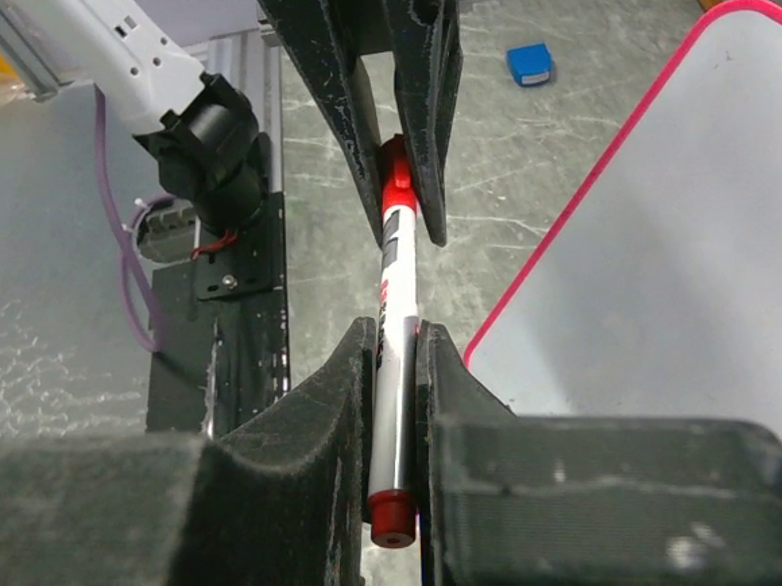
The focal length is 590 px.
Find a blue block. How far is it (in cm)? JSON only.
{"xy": [527, 59], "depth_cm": 63.8}
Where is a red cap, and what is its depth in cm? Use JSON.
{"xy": [393, 504], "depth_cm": 10.2}
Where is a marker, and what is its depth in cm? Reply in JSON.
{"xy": [393, 416], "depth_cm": 11.5}
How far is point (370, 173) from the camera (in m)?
0.187
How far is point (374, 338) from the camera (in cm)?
13.6
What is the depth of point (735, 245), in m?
0.280
